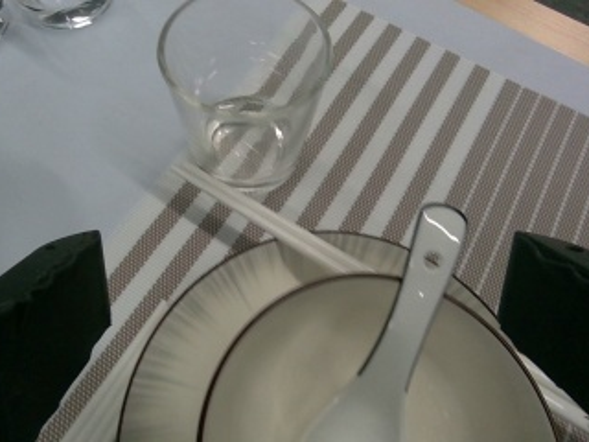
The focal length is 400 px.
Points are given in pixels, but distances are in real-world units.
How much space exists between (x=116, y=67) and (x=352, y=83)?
159mm

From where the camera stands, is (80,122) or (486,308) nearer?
(486,308)

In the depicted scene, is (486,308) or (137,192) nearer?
(486,308)

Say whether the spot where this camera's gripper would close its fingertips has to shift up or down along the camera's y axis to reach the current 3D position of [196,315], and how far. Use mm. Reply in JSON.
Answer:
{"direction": "down", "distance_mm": 38}

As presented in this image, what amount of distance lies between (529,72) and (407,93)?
0.301 ft

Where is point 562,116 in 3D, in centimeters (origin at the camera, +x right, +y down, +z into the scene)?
(17.8, -7.0, 27.8)

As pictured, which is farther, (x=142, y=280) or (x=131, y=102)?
(x=131, y=102)

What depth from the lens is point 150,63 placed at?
0.867 ft

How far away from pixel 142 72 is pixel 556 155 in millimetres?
275

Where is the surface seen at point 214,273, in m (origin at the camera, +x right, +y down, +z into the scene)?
(-0.037, 0.024, 0.184)

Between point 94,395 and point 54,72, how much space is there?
0.206m

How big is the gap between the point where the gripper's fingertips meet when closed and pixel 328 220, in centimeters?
12.3

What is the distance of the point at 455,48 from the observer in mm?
294

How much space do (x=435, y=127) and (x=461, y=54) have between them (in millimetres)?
70

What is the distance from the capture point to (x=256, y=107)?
25.7 centimetres

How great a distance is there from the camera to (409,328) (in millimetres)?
145

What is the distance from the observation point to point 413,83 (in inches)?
10.92

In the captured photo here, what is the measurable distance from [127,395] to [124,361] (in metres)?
0.037

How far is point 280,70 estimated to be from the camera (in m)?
0.266

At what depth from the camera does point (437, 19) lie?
0.995 feet

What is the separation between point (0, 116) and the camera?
0.239 metres

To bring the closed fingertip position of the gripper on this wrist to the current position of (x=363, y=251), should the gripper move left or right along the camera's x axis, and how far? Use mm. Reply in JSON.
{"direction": "right", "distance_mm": 33}

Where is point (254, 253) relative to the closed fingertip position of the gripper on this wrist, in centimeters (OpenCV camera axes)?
(-2.0, 0.9, 7.8)

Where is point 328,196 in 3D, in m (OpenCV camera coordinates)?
(0.020, -0.015, 0.240)

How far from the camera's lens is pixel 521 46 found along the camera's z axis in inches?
11.81
